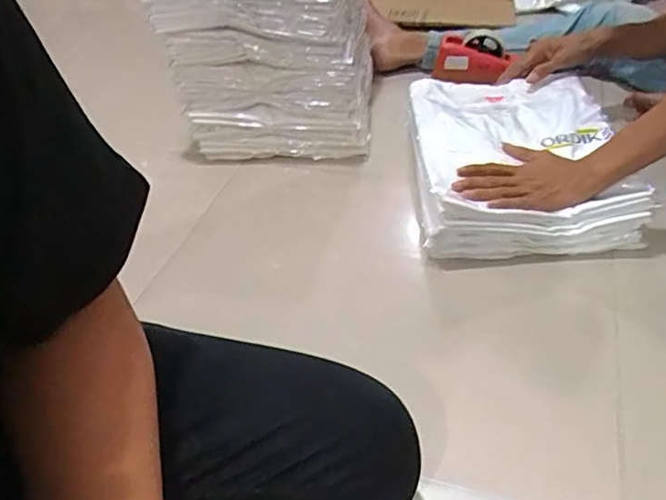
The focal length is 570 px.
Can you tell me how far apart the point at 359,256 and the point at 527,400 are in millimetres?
363

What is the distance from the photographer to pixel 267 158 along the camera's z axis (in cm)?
97.6

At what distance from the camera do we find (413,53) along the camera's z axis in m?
1.170

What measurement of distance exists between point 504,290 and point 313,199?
391 millimetres

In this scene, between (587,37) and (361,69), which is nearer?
(587,37)

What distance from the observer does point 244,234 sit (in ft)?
3.133

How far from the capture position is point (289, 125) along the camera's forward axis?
3.112ft

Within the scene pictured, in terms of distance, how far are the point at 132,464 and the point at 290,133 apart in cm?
69.9

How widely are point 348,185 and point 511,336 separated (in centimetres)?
40.6

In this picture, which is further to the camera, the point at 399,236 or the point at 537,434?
the point at 399,236

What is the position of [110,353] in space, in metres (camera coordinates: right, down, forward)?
(-0.141, 0.065, 0.371)

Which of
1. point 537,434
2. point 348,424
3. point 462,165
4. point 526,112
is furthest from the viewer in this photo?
point 526,112

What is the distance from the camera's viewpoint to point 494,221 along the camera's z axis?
28.76 inches

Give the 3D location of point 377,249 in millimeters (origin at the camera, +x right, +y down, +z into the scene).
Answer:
(69, -1, 882)

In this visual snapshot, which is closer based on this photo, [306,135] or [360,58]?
[306,135]

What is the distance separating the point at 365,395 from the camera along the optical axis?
480 mm

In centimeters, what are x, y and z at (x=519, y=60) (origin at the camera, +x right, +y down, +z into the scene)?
(32.7, -33.2, 99.3)

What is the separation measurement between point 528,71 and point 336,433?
2.419 ft

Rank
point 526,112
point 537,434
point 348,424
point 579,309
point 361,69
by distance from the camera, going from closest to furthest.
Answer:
1. point 348,424
2. point 537,434
3. point 579,309
4. point 526,112
5. point 361,69

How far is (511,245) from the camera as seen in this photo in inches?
29.55

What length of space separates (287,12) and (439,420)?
58.3 centimetres

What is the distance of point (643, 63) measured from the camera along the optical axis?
940mm

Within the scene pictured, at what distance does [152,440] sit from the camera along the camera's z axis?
1.175 feet
